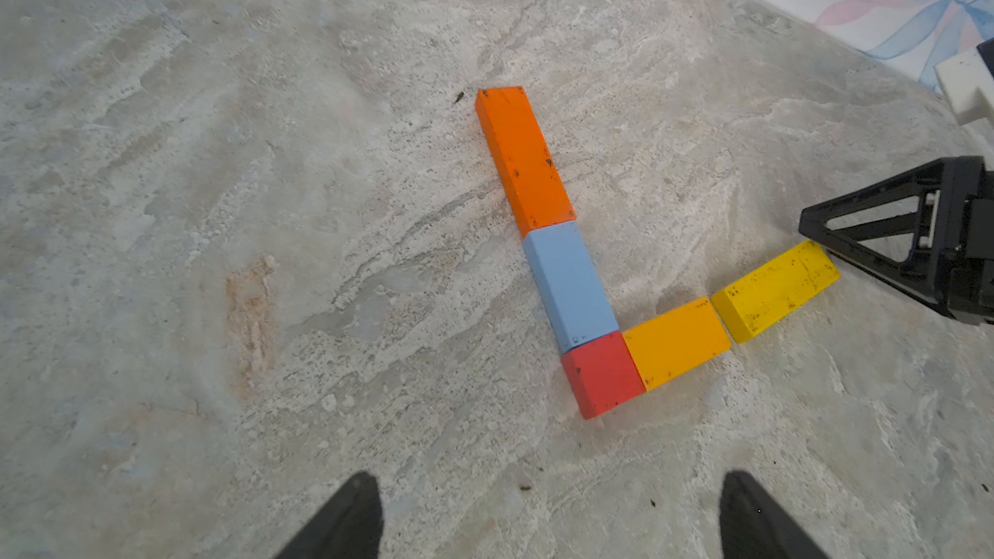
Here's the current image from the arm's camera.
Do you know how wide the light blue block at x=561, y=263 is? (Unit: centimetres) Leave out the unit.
3.1
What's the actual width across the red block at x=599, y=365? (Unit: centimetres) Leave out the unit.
3.2
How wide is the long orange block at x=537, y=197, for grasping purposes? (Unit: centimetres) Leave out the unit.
3.2
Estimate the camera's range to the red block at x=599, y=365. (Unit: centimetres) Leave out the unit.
23.3
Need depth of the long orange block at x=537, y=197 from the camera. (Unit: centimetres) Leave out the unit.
26.4
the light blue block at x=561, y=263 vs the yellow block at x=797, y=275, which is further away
yellow block
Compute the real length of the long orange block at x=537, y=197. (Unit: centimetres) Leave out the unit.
8.6
